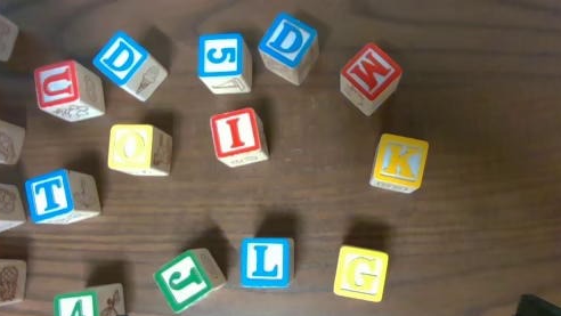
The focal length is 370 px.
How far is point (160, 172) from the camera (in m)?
0.262
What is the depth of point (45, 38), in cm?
29.0
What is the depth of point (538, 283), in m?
0.251
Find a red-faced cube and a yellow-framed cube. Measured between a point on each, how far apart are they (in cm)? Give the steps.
Red-faced cube: at (241, 147), depth: about 24.1 cm
Yellow-framed cube: at (139, 152), depth: about 24.5 cm
Difference in the image plane: about 6.9 cm
Depth difference = 24.5 - 24.1 = 0.4 cm
Total distance = sqrt(difference in the image plane^2 + depth difference^2) = sqrt(6.9^2 + 0.4^2) = 6.9 cm
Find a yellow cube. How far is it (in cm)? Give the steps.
Pixel: (362, 262)
Edges: (336, 269), (385, 278)
Apparent span = sqrt((385 - 336)^2 + (278 - 269)^2) = 50 px
Real span: about 3.0 cm
Distance = focal length * real span / apparent span = 370 * 3.0 / 50 = 22.2 cm
